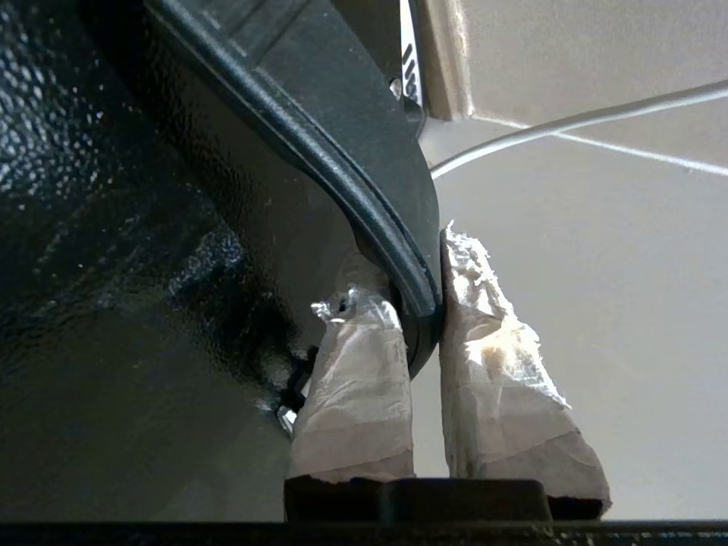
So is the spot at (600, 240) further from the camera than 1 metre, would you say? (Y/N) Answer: N
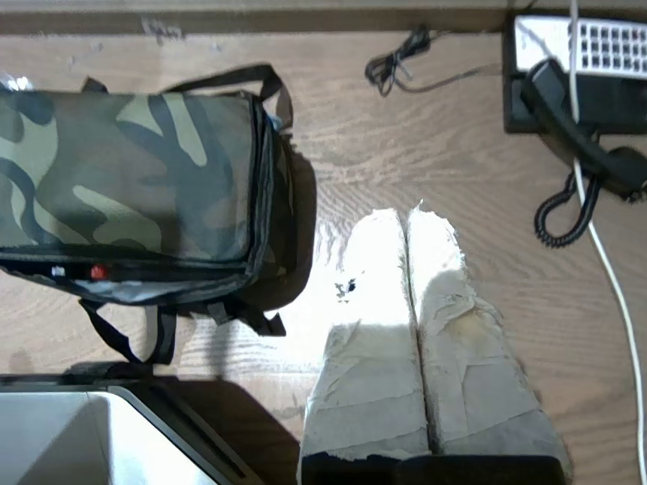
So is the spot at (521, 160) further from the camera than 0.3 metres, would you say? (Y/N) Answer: Y
